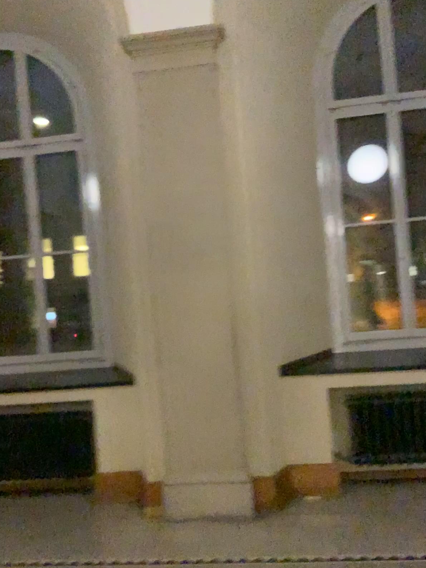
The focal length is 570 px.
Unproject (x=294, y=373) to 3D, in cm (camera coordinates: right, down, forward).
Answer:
(61, 67, 427)

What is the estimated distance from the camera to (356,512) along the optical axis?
373 cm

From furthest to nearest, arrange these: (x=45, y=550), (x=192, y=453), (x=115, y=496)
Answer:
(x=115, y=496) → (x=192, y=453) → (x=45, y=550)

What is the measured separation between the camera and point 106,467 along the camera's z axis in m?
4.41

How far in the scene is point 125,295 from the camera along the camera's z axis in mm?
4124

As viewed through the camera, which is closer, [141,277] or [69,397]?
[141,277]

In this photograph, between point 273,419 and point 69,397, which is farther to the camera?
point 69,397

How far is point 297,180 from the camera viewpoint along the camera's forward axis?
491cm

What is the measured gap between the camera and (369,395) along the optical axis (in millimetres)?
4437

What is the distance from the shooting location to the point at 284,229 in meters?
4.59

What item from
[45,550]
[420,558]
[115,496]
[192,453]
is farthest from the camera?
[115,496]

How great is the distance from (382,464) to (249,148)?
8.28 ft

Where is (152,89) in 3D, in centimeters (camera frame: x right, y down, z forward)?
(-41, -133, 395)

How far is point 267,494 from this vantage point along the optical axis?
3.90 m

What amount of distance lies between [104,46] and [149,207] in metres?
1.31

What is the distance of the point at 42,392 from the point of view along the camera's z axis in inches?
175

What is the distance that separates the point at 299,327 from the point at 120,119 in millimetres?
2121

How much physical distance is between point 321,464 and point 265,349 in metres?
0.97

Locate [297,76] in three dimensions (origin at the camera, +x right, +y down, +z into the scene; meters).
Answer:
(0.72, -1.78, 4.96)

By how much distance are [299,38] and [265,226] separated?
185 cm

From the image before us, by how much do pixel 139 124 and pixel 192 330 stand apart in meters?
1.47

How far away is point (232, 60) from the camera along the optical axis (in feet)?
13.4

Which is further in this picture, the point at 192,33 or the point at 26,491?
the point at 26,491
